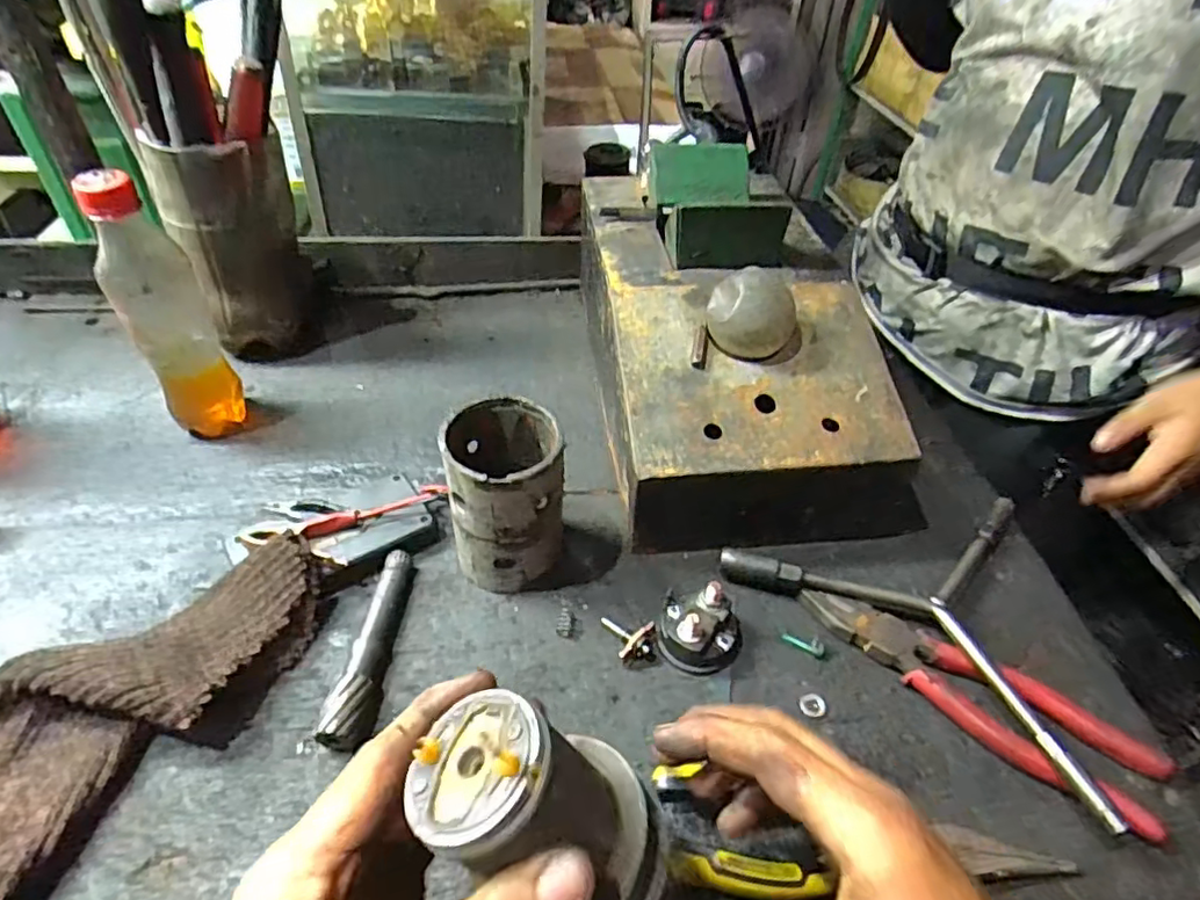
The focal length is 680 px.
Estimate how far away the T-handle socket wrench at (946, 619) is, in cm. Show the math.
Edges: (718, 556), (1127, 826)
Physical span parallel to the image plane: about 30.7 cm
Span in pixels = sqrt((1127 - 718)^2 + (826 - 556)^2) = 490 px
Depth = focal length * physical span / span in pixels = 680 * 30.7 / 490 = 42.6 cm
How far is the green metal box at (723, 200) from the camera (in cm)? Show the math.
Edges: (650, 203), (789, 204)
Physical span parallel to the image plane: about 10.8 cm
Span in pixels = sqrt((789 - 650)^2 + (204 - 203)^2) = 139 px
Depth = focal length * physical span / span in pixels = 680 * 10.8 / 139 = 52.8 cm
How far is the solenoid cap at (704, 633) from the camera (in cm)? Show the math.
Edges: (710, 580), (710, 674)
Physical span parallel to the image plane: about 5.4 cm
Span in pixels = 674 - 580 = 94 px
Depth = focal length * physical span / span in pixels = 680 * 5.4 / 94 = 39.1 cm
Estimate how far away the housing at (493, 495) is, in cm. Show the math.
Edges: (490, 397), (522, 591)
Physical span parallel to the image plane: about 11.9 cm
Span in pixels = sqrt((522 - 490)^2 + (591 - 397)^2) = 197 px
Depth = focal length * physical span / span in pixels = 680 * 11.9 / 197 = 41.1 cm
